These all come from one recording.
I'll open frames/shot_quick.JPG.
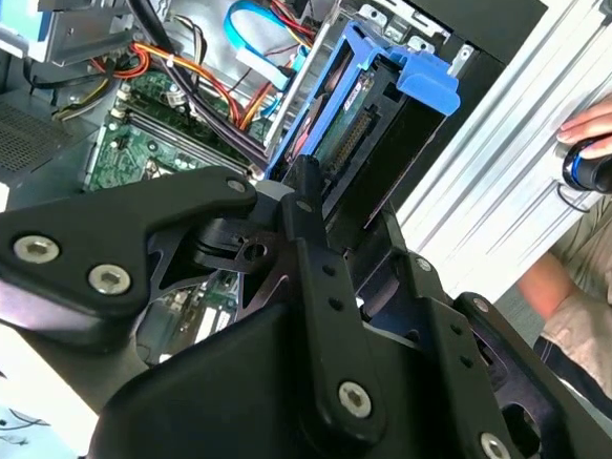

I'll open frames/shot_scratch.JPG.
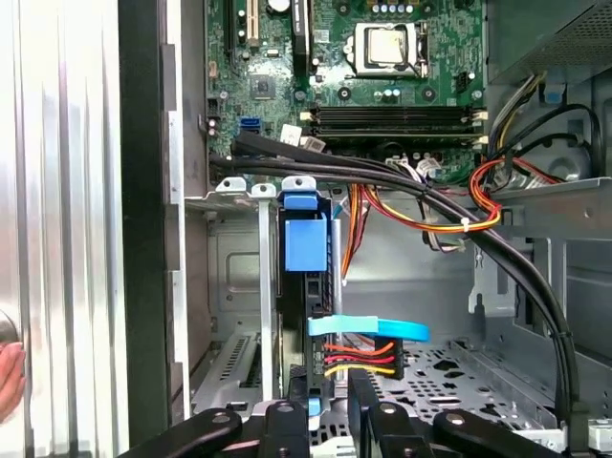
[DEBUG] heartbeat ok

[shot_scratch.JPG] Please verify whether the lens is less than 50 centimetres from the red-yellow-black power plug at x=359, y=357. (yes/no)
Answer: Yes.
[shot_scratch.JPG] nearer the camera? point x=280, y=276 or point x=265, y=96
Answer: point x=280, y=276
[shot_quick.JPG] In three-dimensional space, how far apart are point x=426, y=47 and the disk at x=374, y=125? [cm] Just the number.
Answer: 15
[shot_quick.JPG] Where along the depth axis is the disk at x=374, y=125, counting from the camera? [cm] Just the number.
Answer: 14
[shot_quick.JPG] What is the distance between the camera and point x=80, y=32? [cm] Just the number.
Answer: 29
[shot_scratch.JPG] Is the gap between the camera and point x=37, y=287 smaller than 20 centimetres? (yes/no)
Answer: No.
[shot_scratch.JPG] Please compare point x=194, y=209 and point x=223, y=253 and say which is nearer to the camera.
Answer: point x=194, y=209
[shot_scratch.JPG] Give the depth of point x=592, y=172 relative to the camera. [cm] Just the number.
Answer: 34
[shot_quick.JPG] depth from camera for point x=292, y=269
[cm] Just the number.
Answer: 9
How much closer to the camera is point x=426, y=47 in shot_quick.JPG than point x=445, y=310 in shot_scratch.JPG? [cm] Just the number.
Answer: 10
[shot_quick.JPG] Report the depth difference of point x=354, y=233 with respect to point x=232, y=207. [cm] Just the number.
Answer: 5
